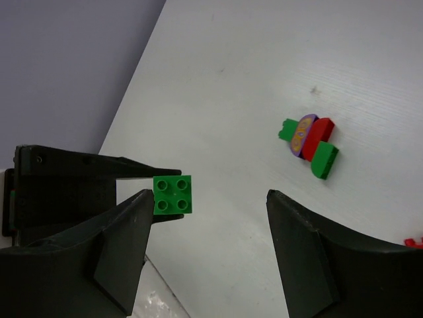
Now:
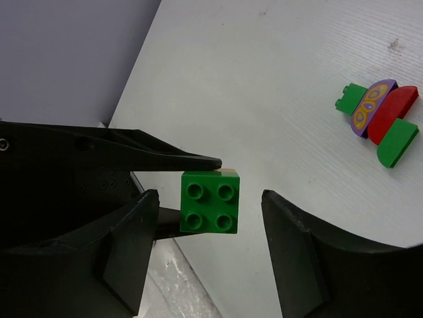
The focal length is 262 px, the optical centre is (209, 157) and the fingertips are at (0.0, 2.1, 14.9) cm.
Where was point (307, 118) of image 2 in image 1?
[259, 147]
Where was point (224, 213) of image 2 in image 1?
[182, 198]
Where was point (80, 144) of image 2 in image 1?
[85, 160]
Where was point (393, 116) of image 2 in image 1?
[318, 139]
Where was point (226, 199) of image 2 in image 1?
[182, 189]
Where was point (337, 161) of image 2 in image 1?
[285, 179]
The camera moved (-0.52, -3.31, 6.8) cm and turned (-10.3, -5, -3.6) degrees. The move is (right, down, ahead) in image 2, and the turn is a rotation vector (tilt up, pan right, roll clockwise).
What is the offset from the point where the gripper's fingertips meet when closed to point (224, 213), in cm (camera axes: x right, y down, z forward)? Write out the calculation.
Match in image 1: (182, 198)
Lens distortion: small
With the camera's turn undone = (182, 198) rotated by (10.3, 5, 3.6) degrees = (204, 149)
Disparity in y = 149 - 213 = -64 px
Pixels from centre = 149 - 157 = -8 px
Depth = (focal length * move down - pixels from centre * move ahead) / disparity = (262 * (-3.31) - (-8) * 6.8) / (-64) = (-867.22 - (-54.4)) / (-64) = -812.82 / (-64) = 12.7 cm
Right of the camera = (x - centre x) * depth / focal length = (224 - 209) * 12.7 / 262 = 0.7 cm
Down from the camera = (y - centre y) * depth / focal length = (213 - 157) * 12.7 / 262 = 2.7 cm
From the fingertips = (right, down, depth) - fingertips = (0.7, 2.7, 12.7) - (0.0, 2.1, 14.9) = (0.7, 0.6, -2.2) cm
Is that point where the fingertips would close? maybe
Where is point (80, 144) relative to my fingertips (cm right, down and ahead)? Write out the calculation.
Match in image 1: (85, 160)
Lens distortion: small
With the camera's turn undone = (85, 160) rotated by (10.3, 5, 3.6) degrees = (112, 106)
Disparity in y = 106 - 144 = -38 px
Pixels from centre = 106 - 157 = -51 px
Depth = (focal length * move down - pixels from centre * move ahead) / disparity = (262 * (-3.31) - (-51) * 6.8) / (-38) = (-867.22 - (-346.8)) / (-38) = -520.42 / (-38) = 13.7 cm
Right of the camera = (x - centre x) * depth / focal length = (80 - 209) * 13.7 / 262 = -6.7 cm
Down from the camera = (y - centre y) * depth / focal length = (144 - 157) * 13.7 / 262 = -0.7 cm
From the fingertips = (right, down, depth) - fingertips = (-6.7, -0.7, 13.7) - (0.0, 2.1, 14.9) = (-6.7, -2.8, -1.2) cm
Is that point where the fingertips would close? no
